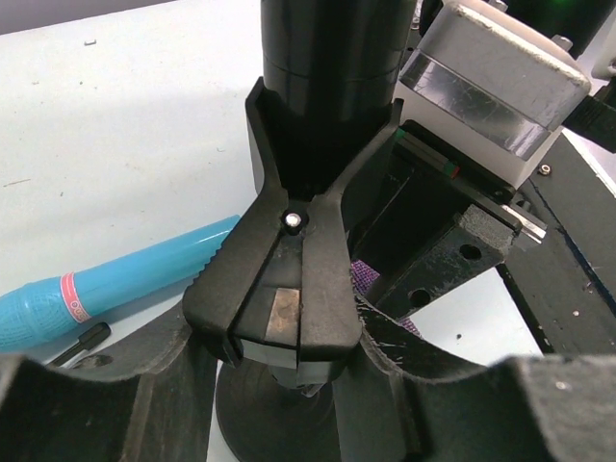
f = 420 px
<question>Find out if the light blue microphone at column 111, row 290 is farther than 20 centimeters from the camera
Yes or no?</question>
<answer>yes</answer>
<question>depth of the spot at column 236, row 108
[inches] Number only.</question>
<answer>17</answer>
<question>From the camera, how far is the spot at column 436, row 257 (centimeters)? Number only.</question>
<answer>16</answer>
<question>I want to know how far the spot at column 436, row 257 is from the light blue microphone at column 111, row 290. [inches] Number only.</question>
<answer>9</answer>
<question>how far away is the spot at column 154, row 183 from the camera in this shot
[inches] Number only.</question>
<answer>15</answer>
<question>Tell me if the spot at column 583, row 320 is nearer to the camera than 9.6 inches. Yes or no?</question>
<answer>no</answer>
